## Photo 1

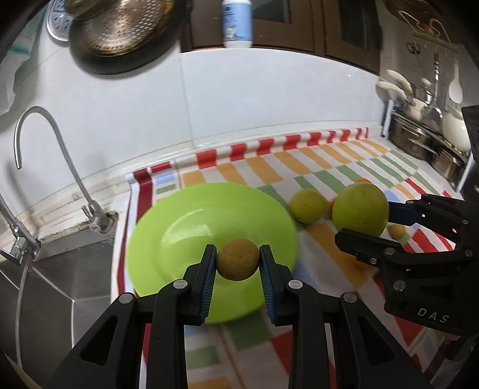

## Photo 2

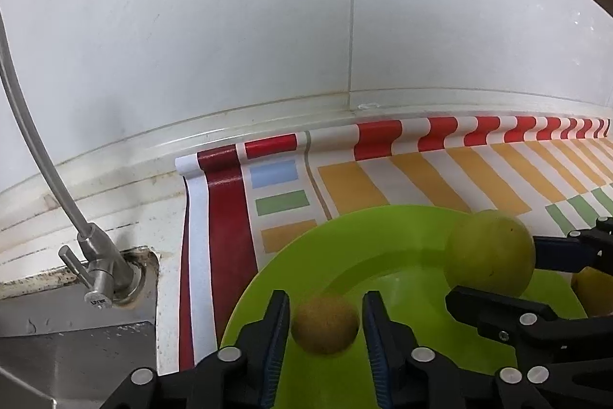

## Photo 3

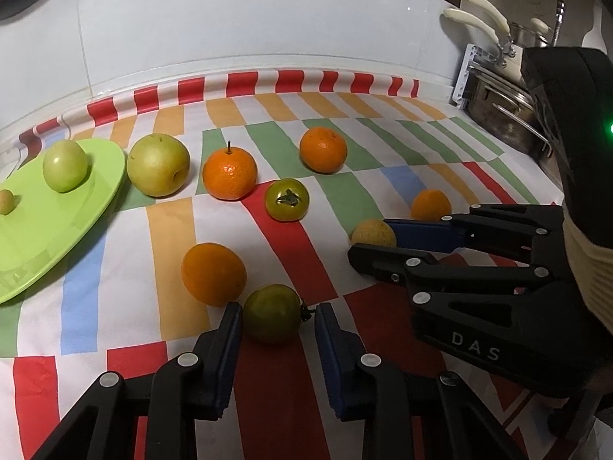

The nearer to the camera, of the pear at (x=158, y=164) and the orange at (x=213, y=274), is the orange.
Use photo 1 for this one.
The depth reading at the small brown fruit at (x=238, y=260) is 10.2 cm.
